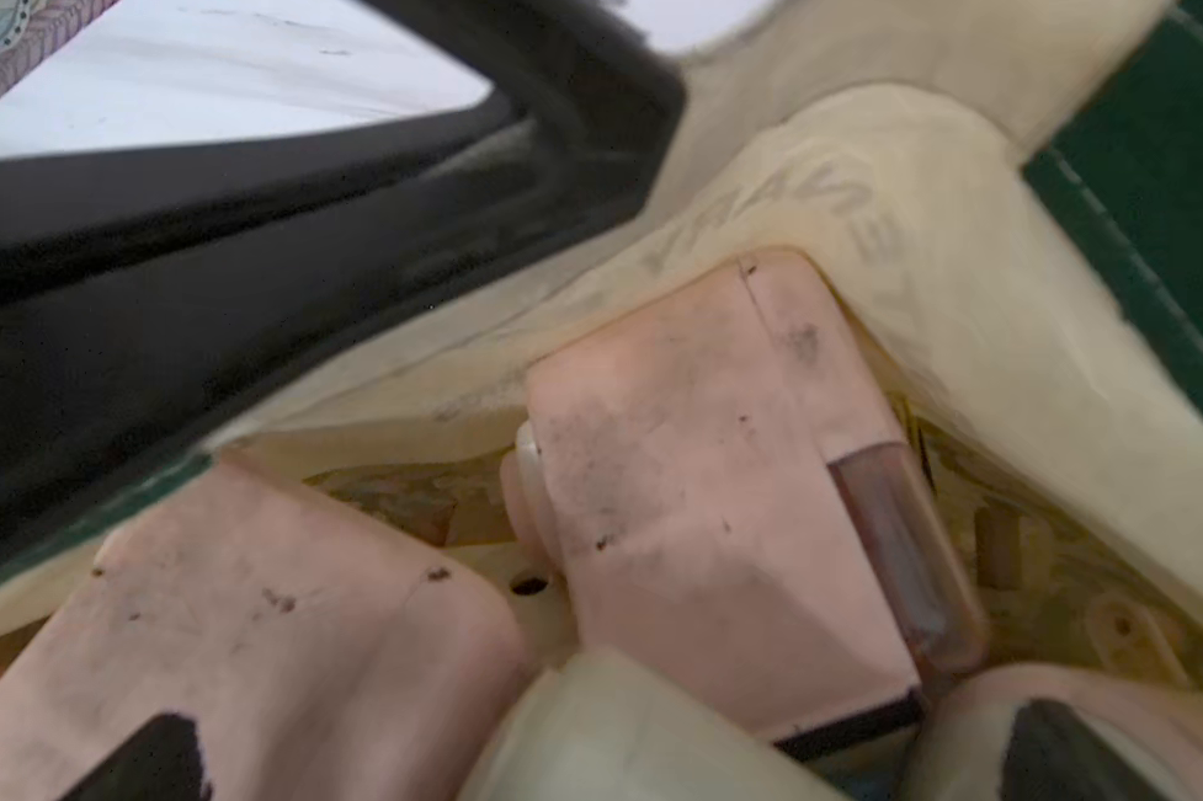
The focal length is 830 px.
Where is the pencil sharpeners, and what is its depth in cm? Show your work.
Location: (713, 494)
Edges: (572, 607), (904, 443)
Size in the image = sqrt((904 - 572)**2 + (607 - 443)**2) = 370 px
True size ~ 6.0 cm
Depth = focal length * true size / size in the image = 830 * 6.0 / 370 = 13.5 cm
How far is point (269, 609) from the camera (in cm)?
11.8
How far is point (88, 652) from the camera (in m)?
0.12
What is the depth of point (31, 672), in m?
0.12
